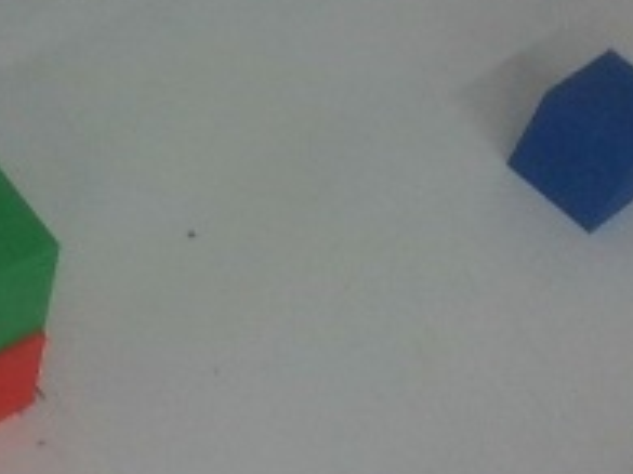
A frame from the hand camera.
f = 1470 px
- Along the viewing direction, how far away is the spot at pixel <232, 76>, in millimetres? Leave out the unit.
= 676
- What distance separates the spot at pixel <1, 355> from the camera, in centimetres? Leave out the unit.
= 50.7
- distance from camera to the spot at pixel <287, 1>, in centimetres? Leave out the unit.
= 71.3
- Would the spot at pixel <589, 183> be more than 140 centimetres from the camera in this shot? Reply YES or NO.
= NO
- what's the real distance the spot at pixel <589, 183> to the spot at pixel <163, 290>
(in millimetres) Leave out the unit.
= 194
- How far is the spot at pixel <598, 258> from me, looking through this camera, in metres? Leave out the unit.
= 0.658
